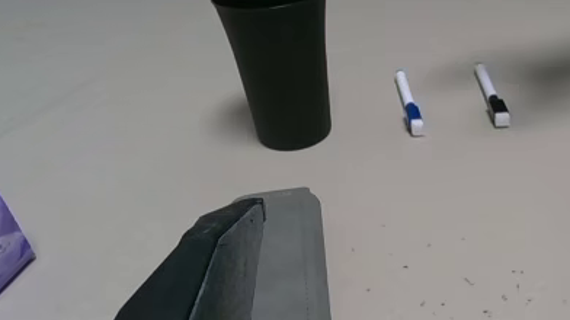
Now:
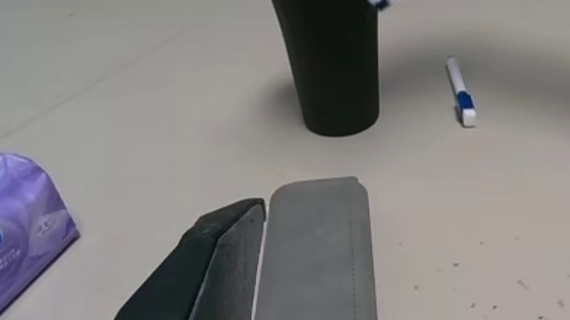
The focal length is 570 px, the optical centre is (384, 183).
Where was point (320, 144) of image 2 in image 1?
[273, 158]
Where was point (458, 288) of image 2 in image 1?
[408, 288]
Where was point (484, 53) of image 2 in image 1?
[432, 66]
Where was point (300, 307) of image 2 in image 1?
[255, 312]
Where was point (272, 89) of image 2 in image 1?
[225, 108]
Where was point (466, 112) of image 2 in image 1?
[413, 122]
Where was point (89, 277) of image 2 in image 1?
[46, 296]
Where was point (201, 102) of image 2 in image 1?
[155, 122]
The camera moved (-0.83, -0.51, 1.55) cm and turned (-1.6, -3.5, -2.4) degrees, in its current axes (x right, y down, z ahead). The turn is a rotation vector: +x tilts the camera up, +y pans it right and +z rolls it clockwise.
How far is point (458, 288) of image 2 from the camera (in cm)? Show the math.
Same point in image 1: (408, 288)
Lens distortion: small
Corrected for the turn = (408, 288) rotated by (1.6, 3.5, 2.4) degrees = (439, 274)
Disparity in x = 439 − 458 = -19 px
Pixels from centre = 439 − 384 = 55 px
Depth = (focal length × move right − pixels from centre × move ahead) ÷ disparity = (570 × (-0.83) − 55 × 1.55) ÷ (-19) = (-473.1 − 85.25) ÷ (-19) = -558.35 ÷ (-19) = 29.4 cm
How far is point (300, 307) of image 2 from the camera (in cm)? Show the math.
Same point in image 1: (255, 312)
Lens distortion: small
Corrected for the turn = (255, 312) rotated by (1.6, 3.5, 2.4) degrees = (287, 289)
Disparity in y = 289 − 307 = -18 px
Pixels from centre = 289 − 183 = 106 px
Depth = (focal length × move down − pixels from centre × move ahead) ÷ disparity = (570 × (-0.51) − 106 × 1.55) ÷ (-18) = (-290.7 − 164.3) ÷ (-18) = -455 ÷ (-18) = 25.3 cm
